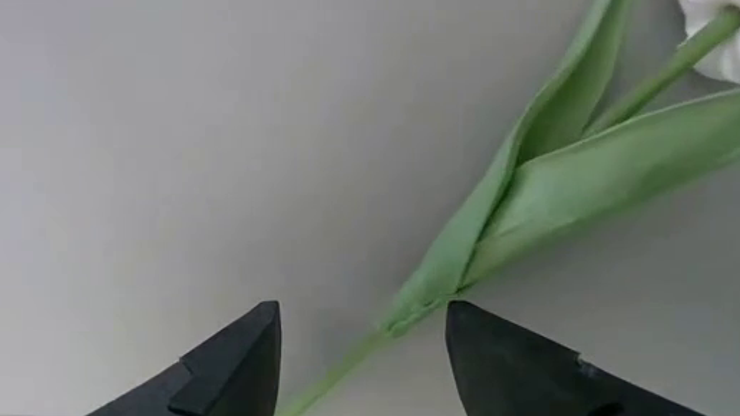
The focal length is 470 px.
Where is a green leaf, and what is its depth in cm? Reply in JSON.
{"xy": [582, 182], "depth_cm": 9.1}
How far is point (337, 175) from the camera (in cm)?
11.7
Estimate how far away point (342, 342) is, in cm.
12.3
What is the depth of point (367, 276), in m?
0.120
